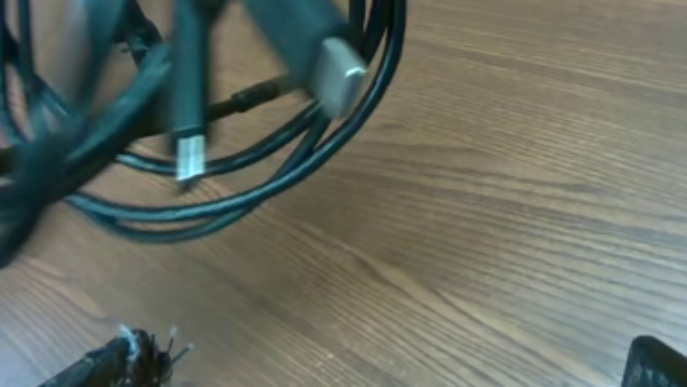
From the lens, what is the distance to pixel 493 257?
45.0cm

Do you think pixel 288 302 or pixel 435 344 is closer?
pixel 435 344

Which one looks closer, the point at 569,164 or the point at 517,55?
the point at 569,164

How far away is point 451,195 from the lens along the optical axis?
0.488m

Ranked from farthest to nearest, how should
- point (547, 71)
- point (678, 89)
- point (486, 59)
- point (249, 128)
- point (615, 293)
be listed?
point (249, 128)
point (486, 59)
point (547, 71)
point (678, 89)
point (615, 293)

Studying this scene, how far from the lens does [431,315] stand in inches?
17.91

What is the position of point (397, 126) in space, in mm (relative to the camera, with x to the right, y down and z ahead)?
(51, -63, 544)

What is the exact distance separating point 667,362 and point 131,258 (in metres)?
0.615

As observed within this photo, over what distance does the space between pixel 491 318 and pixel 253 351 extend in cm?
20.8

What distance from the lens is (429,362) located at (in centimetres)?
44.2

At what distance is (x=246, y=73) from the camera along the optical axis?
67.5 centimetres

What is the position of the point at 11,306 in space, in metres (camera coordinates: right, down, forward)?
(-0.362, 0.122, 0.693)

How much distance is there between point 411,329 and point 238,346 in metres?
0.160

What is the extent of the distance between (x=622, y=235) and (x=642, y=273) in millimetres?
30

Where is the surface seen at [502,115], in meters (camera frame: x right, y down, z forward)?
(0.138, -0.068, 0.495)

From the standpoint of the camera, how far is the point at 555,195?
1.459ft

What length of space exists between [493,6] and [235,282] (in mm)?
357

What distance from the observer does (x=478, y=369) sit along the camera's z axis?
0.422m

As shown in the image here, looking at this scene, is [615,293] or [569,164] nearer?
[615,293]

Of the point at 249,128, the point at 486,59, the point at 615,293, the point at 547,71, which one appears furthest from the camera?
the point at 249,128

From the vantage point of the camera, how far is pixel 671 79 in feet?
1.428

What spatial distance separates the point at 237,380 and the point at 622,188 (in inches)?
13.69

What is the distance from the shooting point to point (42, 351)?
63.9 cm
